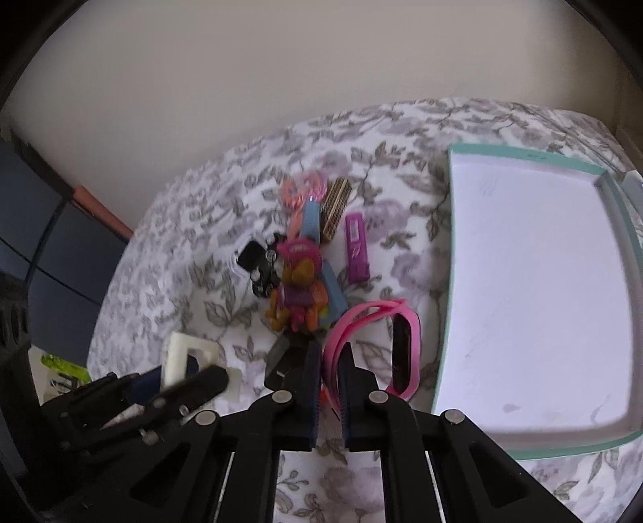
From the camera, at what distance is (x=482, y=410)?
0.140 meters

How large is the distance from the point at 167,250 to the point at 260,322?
0.337 meters

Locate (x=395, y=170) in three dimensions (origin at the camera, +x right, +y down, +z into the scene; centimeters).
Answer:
(8.6, -14.0, 27.6)

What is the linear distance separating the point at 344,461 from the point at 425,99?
1.732 feet

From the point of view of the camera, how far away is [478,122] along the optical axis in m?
0.259

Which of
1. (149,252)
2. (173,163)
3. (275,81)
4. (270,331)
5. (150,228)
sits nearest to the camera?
(270,331)

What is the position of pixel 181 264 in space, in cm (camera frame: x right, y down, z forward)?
(-25.3, -3.3, 38.1)

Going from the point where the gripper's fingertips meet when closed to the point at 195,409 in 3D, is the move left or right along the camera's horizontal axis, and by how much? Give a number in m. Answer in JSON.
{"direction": "left", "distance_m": 0.070}

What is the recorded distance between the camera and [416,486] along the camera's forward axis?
41 millimetres

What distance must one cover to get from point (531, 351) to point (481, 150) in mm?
218

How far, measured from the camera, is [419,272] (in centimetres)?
21.1

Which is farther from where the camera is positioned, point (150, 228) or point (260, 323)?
point (150, 228)

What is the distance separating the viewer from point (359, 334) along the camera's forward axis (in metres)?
0.210

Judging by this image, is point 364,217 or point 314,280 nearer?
point 314,280

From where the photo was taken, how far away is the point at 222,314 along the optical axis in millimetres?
287

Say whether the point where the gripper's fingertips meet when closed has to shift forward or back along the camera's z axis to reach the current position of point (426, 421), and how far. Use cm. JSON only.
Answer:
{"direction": "back", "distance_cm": 5.9}

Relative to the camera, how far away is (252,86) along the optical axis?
0.390m

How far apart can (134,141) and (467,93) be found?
38.24 inches

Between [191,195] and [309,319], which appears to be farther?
[191,195]

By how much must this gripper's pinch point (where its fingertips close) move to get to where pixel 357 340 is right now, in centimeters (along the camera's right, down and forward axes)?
(2.6, 1.2, 7.9)

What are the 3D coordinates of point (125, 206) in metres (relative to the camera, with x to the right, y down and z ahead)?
(-1.121, -0.435, 1.001)

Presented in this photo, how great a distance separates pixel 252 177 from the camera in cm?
41.1

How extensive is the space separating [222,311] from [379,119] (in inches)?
15.06

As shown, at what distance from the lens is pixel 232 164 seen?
485 mm

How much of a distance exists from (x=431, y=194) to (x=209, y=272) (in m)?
0.313

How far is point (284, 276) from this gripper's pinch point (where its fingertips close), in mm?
94

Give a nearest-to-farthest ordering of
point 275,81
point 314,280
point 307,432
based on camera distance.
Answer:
point 307,432, point 314,280, point 275,81
